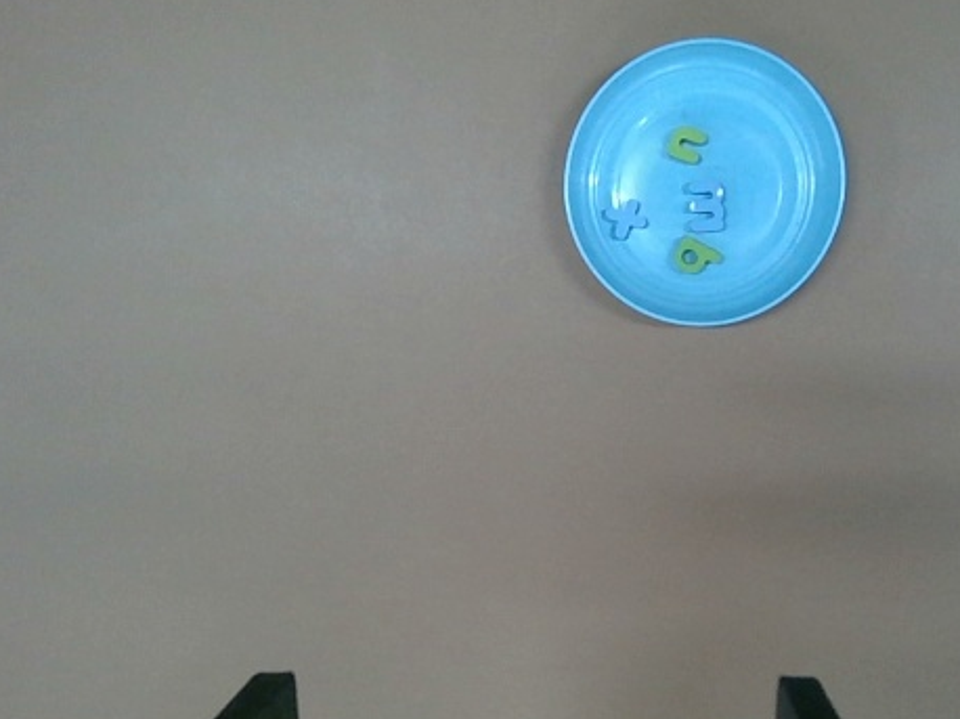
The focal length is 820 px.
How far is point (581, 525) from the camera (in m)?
0.651
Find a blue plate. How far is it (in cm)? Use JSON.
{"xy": [600, 124], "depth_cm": 58.3}
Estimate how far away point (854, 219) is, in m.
0.602
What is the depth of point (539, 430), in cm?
63.9
